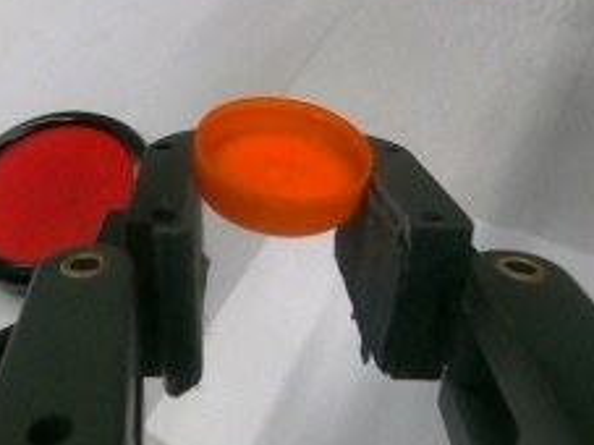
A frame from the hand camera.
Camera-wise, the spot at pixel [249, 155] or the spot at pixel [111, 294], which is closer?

spot at pixel [111, 294]

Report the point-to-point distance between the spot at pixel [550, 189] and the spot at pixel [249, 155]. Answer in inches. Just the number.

5.0

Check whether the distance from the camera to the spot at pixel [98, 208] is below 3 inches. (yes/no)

No

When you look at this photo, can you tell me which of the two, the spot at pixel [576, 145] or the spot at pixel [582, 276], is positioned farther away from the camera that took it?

spot at pixel [576, 145]

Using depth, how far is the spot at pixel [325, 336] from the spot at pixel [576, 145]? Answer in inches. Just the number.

4.3

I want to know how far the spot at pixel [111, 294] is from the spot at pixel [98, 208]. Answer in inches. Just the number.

4.5

